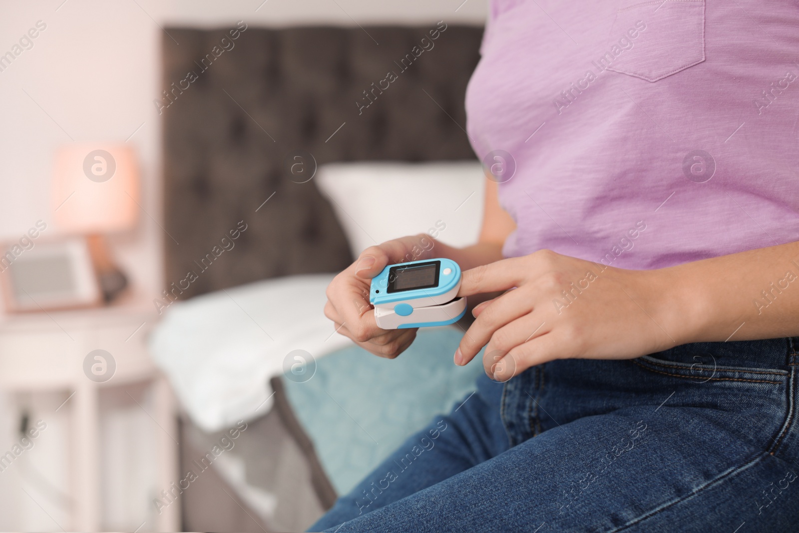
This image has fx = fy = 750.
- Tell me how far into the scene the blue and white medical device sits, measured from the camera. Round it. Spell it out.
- Fifty centimetres.
